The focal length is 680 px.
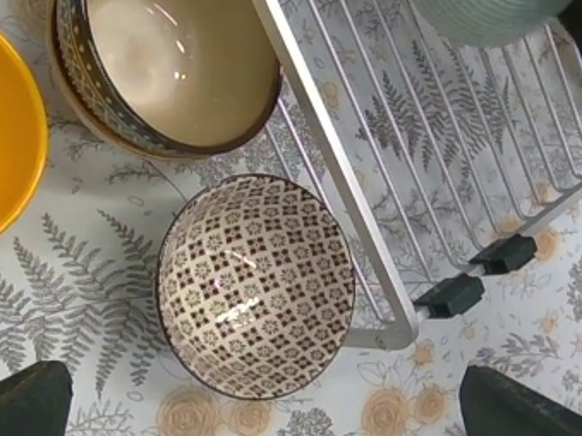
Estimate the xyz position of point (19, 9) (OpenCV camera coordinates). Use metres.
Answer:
(-0.139, -0.106, 0.353)

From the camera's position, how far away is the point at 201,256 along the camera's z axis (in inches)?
14.99

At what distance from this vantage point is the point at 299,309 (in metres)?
0.391

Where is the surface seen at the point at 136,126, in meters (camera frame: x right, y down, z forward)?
(-0.064, -0.038, 0.284)

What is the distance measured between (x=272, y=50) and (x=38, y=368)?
0.235 metres

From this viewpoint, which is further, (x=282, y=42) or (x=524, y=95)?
(x=524, y=95)

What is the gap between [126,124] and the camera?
0.285m

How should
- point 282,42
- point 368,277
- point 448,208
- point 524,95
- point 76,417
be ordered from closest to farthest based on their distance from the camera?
1. point 282,42
2. point 76,417
3. point 368,277
4. point 448,208
5. point 524,95

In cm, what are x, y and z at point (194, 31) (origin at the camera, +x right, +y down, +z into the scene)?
(-4.8, -9.3, 34.9)

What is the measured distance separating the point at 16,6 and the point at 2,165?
10.0cm

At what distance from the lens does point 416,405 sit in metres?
0.471

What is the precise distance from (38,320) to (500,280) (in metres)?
0.344

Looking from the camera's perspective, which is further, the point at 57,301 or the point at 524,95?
the point at 524,95

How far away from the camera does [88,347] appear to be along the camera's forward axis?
1.161ft

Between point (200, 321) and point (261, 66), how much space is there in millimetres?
142

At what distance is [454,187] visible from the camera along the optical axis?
500 mm

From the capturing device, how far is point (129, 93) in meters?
0.340

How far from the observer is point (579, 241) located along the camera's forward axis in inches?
22.68

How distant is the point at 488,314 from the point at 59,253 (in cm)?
32.3

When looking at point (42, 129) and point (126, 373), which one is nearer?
point (42, 129)

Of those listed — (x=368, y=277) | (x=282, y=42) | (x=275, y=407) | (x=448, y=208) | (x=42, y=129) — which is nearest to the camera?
(x=42, y=129)

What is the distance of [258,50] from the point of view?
34.0 centimetres

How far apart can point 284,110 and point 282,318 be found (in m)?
0.130
